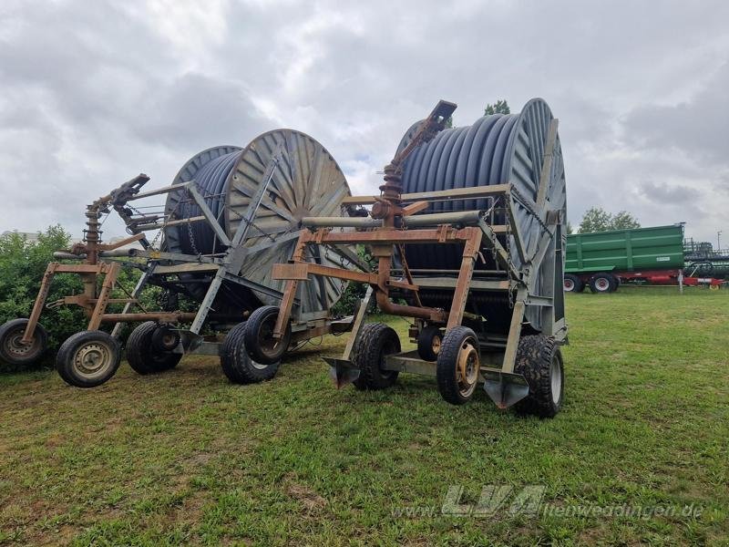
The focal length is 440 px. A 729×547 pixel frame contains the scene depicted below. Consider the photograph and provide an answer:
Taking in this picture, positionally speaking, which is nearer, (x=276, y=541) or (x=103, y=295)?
(x=276, y=541)

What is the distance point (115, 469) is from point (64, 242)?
19.9 feet

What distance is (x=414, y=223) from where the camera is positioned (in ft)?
13.1

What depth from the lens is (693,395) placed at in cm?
484

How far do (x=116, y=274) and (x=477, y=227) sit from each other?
471 centimetres

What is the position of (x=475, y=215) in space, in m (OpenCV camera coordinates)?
(0.93, -0.49, 3.74)

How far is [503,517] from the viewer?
2.59m

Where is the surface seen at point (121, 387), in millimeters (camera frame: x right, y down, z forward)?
(-3149, 1483, 5750)

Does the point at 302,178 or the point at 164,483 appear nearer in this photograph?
the point at 164,483

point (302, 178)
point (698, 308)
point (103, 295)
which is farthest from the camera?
point (698, 308)

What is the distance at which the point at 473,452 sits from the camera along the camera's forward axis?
11.3 ft

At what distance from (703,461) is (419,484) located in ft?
7.02

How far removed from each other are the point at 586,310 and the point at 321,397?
10.4 m

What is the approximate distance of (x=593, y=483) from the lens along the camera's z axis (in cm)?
293

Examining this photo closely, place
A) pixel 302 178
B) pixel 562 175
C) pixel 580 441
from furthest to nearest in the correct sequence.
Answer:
pixel 302 178 → pixel 562 175 → pixel 580 441

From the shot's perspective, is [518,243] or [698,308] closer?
[518,243]

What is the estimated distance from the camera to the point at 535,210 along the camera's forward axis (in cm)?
545

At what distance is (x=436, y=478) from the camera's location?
9.95 ft

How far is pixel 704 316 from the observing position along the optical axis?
1066 cm

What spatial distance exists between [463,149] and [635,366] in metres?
3.99

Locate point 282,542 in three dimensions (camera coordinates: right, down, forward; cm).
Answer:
(-44, 143, 236)

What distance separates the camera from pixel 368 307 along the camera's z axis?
17.3 ft

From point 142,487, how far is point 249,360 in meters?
2.78
